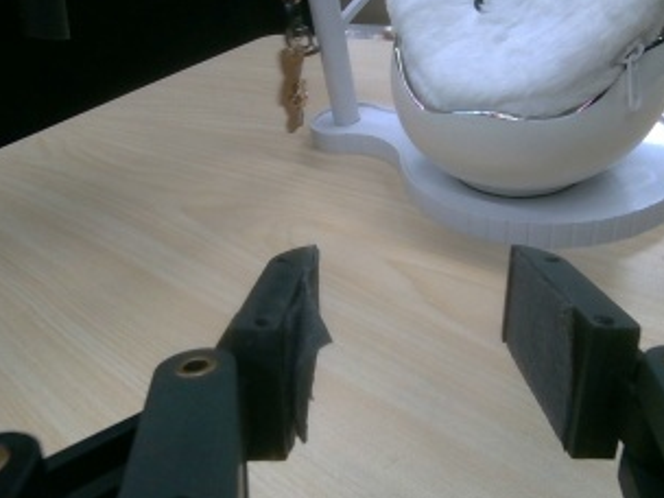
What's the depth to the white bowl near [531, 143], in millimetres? Around 194 millimetres.
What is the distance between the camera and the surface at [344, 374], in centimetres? That's 19.4 centimetres.
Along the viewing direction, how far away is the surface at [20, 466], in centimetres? Somewhere near 5.5 centimetres.
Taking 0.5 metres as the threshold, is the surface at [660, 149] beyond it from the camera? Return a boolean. false
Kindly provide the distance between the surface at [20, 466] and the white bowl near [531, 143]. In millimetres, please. Close to 195 millimetres.
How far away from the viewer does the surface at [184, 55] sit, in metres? 0.831 metres, roughly.
